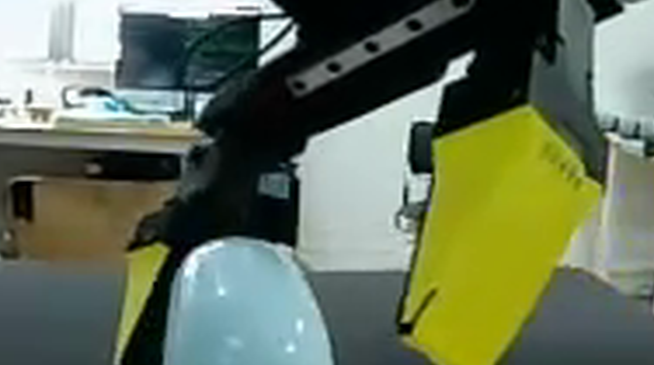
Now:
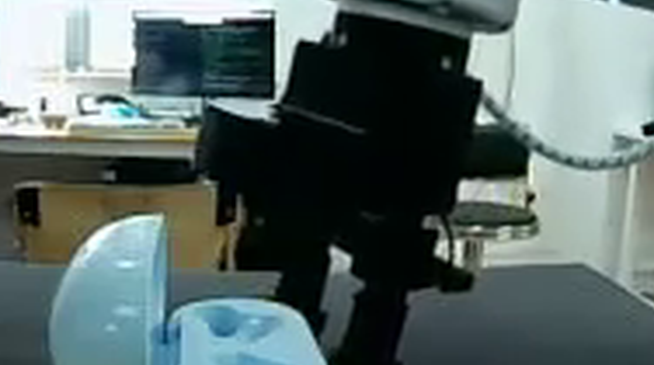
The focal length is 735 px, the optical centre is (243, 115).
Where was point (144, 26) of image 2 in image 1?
[129, 19]
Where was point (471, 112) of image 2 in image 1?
moved
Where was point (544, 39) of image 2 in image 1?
hidden
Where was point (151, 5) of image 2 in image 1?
out of view
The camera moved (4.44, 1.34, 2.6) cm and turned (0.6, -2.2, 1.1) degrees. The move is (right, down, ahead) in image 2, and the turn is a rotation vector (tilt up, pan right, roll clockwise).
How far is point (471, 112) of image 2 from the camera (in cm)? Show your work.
Match in image 1: it moved, so can't triangulate
Depth by eye ≈ 30.6 cm
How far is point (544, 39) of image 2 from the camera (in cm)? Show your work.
Match in image 1: hidden, so can't triangulate
Depth by eye ≈ 282.9 cm
